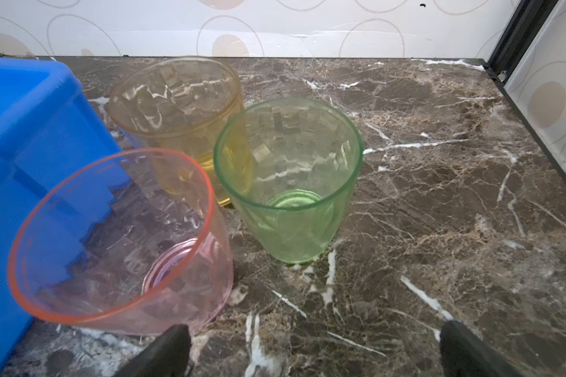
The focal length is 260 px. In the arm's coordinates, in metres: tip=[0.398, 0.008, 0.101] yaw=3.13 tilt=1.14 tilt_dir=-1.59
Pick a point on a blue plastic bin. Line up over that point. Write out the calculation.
Blue plastic bin: at (27, 131)
Where the gripper would land: (312, 367)
Error right in the image: about -0.163 m
Error up in the image: about 0.099 m
Image right, in the arm's axes = (cos(yaw), sin(yaw)) = (cos(3.13), sin(3.13)) = (-1.000, 0.012)
Image up, in the arm's axes = (-sin(yaw), cos(yaw)) = (-0.012, -1.000)
Move = error right * image right + error up * image up = -0.163 * (-1.000, 0.012) + 0.099 * (-0.012, -1.000) = (0.162, -0.101) m
Target = tip + move = (0.398, 0.008) + (0.162, -0.101) = (0.560, -0.093) m
Distance to move = sqrt(0.162^2 + (-0.101)^2) = 0.191 m
Lined up already (within 0.02 m)? 0.191 >= 0.02, so no
